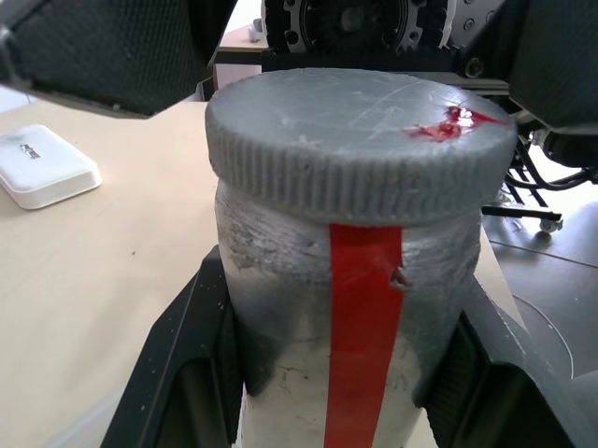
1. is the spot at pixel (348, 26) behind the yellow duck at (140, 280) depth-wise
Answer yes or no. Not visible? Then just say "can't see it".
can't see it
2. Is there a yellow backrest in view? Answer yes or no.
No
